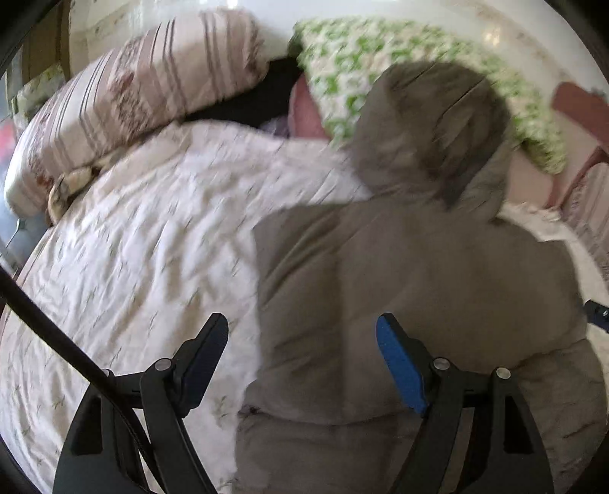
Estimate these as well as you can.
The 3D distance between the surface at (303,219) and the surface at (426,239) comes to 10.4 cm.
Looking at the surface at (247,424) and the surface at (261,83), what sits nearer the lens is the surface at (247,424).
The z-distance from the camera to the surface at (302,428) is 11.6 cm.
